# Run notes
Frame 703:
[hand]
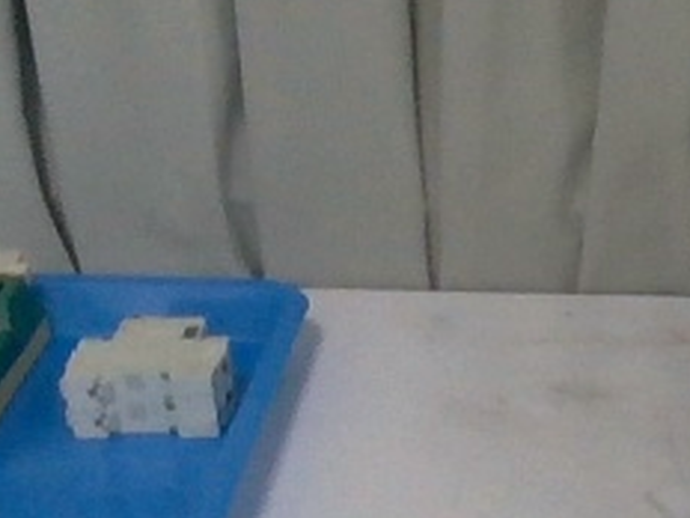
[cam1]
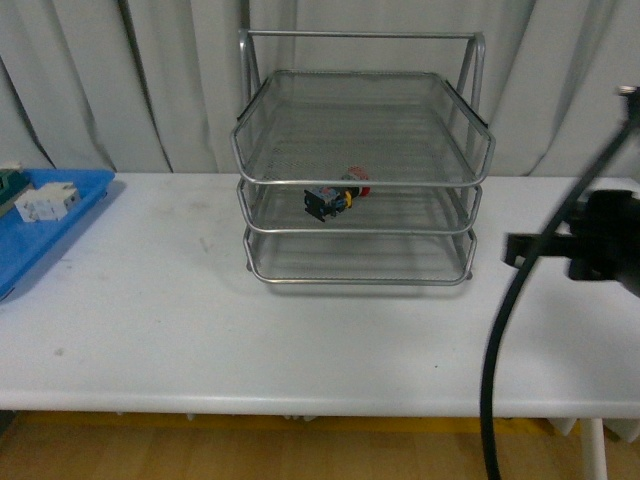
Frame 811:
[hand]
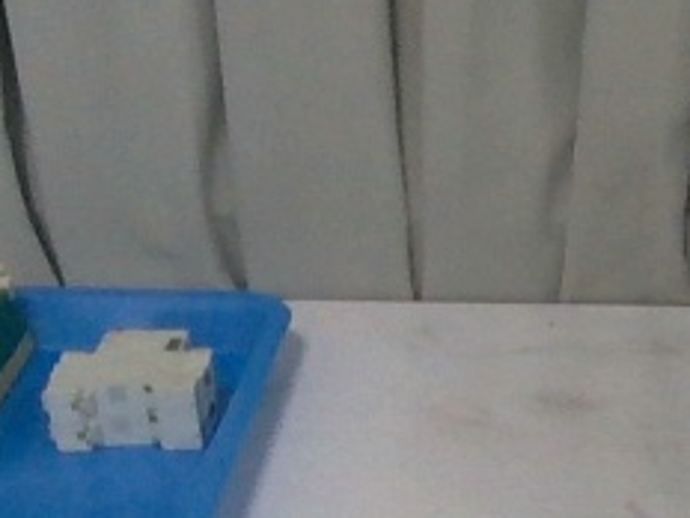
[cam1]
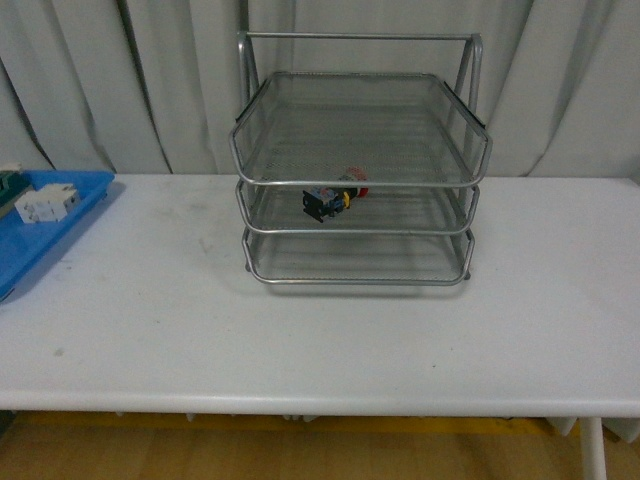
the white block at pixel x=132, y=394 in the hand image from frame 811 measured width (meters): 0.085
